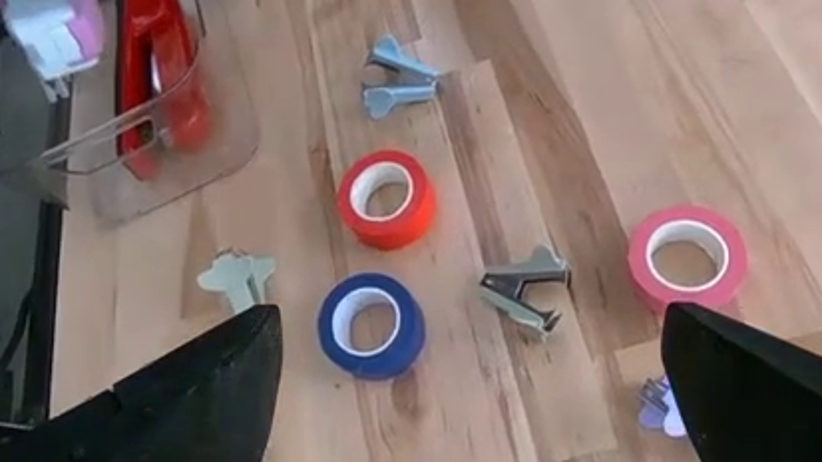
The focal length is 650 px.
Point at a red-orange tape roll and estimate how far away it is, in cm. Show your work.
Position in the image: (385, 168)
Opposite edges: (364, 157), (408, 244)
Size in the image = √((408 - 364)² + (244 - 157)²) = 97 px
Physical size ≈ 6.7 cm
Distance from the camera = focal length · physical size / size in the image = 650 · 6.7 / 97 = 44.9 cm
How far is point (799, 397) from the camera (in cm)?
7.4
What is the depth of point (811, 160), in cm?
39.0
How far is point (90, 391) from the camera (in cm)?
44.0
